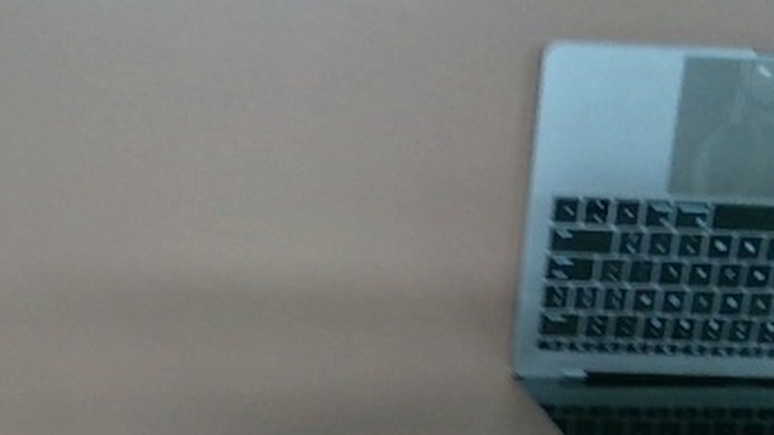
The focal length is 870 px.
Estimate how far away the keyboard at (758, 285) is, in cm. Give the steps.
Real size: about 9.9 cm
Edges: (756, 357), (762, 206)
Size in pixels = sqrt((762 - 756)^2 + (357 - 206)^2) = 151 px
Depth = focal length * real size / size in pixels = 870 * 9.9 / 151 = 57.0 cm
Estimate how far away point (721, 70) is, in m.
0.52
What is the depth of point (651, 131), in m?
0.53
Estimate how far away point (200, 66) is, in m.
0.52
